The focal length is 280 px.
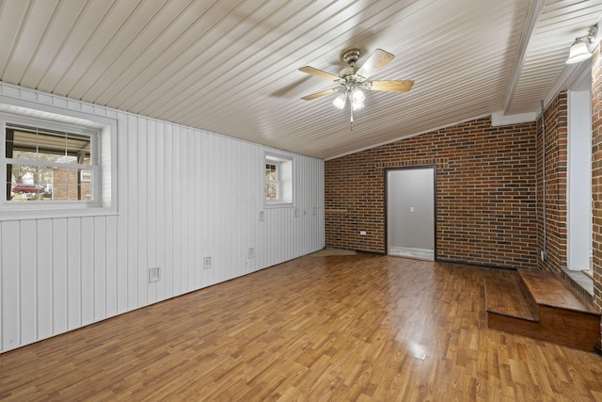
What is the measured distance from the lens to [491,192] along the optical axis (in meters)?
5.18

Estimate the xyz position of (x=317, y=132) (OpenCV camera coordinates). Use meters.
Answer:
(0.28, -1.18, 4.77)

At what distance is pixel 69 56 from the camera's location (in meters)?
2.11

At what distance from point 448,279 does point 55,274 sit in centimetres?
512

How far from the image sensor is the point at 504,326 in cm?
275

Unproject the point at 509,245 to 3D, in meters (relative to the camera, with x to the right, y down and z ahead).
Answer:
(3.78, 0.80, 5.03)

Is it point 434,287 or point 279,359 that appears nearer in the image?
point 279,359

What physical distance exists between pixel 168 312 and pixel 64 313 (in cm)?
96

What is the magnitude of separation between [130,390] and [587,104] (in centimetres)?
530

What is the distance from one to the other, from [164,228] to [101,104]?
5.20 ft

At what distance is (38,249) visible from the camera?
260 centimetres

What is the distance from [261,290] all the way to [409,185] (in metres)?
4.78

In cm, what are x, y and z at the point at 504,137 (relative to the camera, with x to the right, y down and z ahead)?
(368, -114, 502)

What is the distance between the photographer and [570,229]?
336 centimetres

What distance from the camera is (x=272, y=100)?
3.26m

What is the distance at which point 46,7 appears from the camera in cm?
162

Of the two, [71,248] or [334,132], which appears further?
[334,132]

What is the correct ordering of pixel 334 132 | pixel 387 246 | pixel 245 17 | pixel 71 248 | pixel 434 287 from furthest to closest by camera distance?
pixel 387 246 > pixel 334 132 > pixel 434 287 > pixel 71 248 > pixel 245 17

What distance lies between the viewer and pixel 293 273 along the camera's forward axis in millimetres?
4910

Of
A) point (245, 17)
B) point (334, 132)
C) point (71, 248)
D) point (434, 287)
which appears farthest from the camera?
point (334, 132)

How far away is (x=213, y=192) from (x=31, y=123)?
210 centimetres

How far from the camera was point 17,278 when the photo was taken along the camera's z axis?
2490mm
